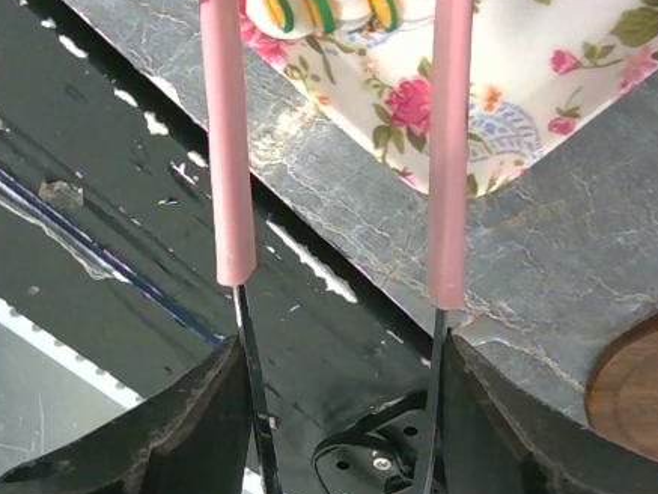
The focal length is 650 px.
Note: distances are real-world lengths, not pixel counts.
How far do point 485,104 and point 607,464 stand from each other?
13.9cm

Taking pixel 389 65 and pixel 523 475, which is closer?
pixel 523 475

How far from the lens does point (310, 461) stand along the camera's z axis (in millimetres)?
300

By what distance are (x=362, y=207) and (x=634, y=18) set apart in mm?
99

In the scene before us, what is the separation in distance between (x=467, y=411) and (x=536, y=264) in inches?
5.26

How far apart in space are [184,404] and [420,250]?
0.144m

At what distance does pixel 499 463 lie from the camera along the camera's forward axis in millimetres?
86

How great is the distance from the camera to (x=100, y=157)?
227 mm

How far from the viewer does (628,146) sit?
199mm

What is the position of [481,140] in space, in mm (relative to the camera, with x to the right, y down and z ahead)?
(47, -32, 200)

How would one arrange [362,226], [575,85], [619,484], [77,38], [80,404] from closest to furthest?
[619,484]
[575,85]
[77,38]
[362,226]
[80,404]

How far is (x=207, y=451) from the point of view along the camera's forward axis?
98 millimetres

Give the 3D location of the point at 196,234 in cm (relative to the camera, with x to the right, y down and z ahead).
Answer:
(-4.8, -0.4, 24.0)

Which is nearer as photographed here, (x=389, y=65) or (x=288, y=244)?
(x=389, y=65)

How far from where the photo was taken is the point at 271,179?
0.223 m

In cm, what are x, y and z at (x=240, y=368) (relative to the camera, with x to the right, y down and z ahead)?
(-1.7, 2.4, 12.6)

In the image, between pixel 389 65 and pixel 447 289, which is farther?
pixel 389 65

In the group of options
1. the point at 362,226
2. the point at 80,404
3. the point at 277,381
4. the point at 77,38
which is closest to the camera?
the point at 77,38

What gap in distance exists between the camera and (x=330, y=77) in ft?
0.619

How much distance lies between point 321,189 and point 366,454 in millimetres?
133

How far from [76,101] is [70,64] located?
0.012 meters

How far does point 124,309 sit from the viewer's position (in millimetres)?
261

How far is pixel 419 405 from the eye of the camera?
10.65 inches
